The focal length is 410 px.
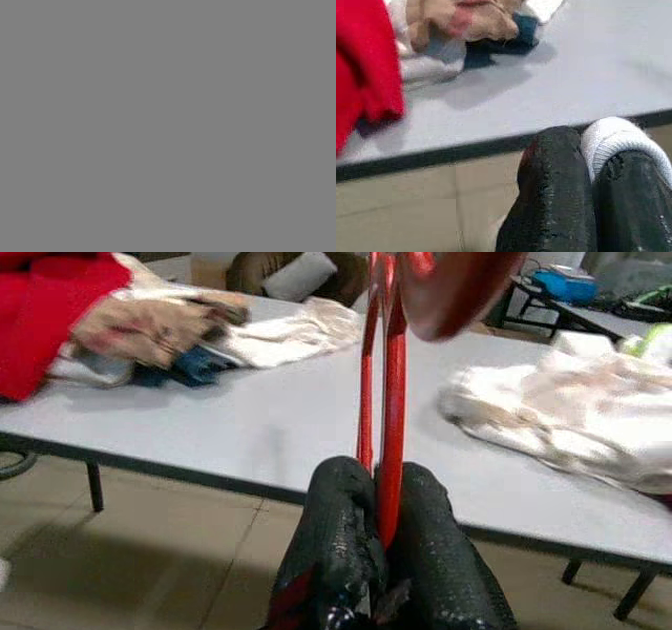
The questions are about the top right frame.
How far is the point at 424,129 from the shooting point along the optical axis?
12.15 inches

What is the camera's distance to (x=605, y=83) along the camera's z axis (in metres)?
0.36

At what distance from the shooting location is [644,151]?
0.08m

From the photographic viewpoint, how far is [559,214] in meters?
0.06

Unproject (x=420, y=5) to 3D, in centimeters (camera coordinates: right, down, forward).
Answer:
(-7.0, -10.2, 35.5)

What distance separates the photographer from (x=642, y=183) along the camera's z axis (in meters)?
0.07

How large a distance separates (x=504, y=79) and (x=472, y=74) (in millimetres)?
34

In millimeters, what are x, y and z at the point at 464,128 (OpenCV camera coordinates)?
(-28, 2, 306)

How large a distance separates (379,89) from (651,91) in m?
0.22

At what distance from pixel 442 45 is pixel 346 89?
0.09 meters

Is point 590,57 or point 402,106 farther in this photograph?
point 590,57

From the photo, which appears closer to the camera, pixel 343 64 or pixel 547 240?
pixel 547 240

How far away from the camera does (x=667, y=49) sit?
415 mm

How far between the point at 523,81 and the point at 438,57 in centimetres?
7.7

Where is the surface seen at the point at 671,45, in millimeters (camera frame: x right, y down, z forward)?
(183, -88, 426)

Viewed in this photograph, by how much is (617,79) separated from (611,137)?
296mm

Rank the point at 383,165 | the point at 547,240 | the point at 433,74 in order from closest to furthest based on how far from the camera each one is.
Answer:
1. the point at 547,240
2. the point at 383,165
3. the point at 433,74

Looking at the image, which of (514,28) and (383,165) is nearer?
(383,165)

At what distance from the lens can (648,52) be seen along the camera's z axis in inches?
16.23

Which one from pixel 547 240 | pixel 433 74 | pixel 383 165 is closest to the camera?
pixel 547 240

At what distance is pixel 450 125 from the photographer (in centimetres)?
31.2

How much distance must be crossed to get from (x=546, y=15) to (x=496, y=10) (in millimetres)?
178

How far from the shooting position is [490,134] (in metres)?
0.30
